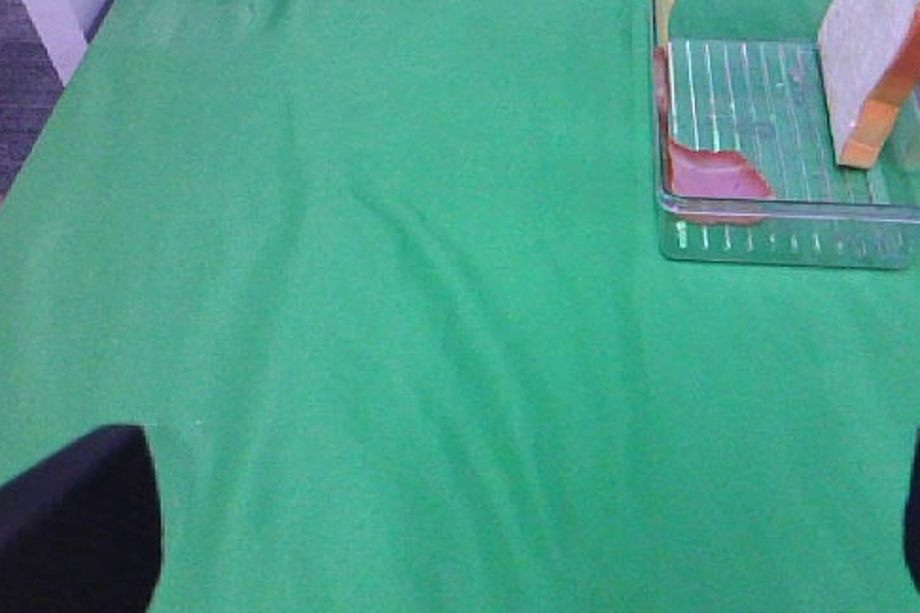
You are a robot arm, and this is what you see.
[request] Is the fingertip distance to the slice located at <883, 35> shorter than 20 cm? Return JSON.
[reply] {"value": false}
